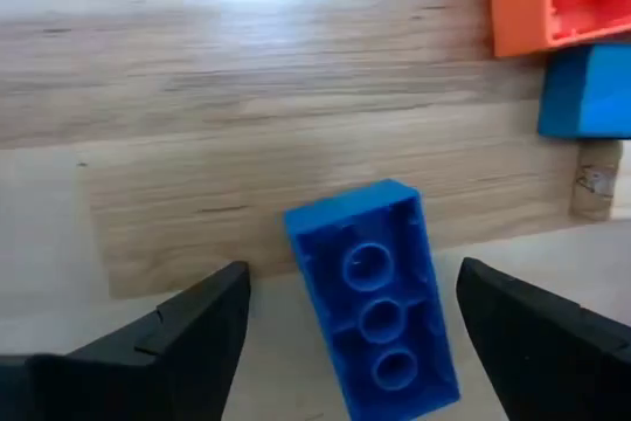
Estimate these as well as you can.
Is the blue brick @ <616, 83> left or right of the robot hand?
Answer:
right
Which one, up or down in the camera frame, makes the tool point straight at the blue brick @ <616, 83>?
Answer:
up
